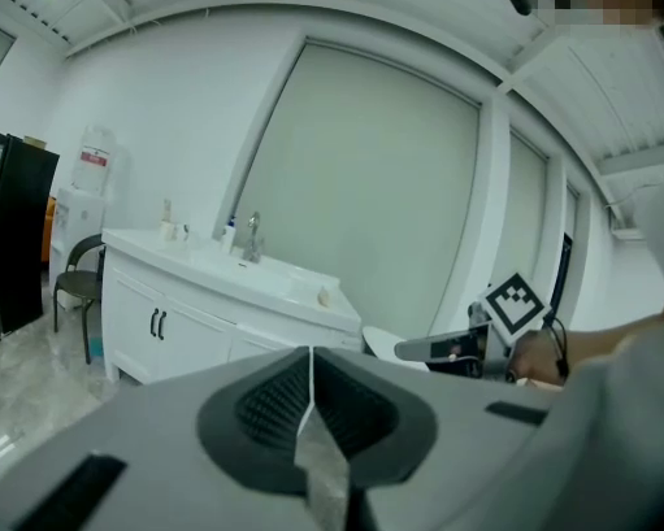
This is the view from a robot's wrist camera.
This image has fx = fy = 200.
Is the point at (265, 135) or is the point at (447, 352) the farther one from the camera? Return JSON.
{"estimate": "point at (265, 135)"}
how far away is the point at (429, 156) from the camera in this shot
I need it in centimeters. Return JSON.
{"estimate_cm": 122.1}
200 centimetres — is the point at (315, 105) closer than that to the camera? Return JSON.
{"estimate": true}
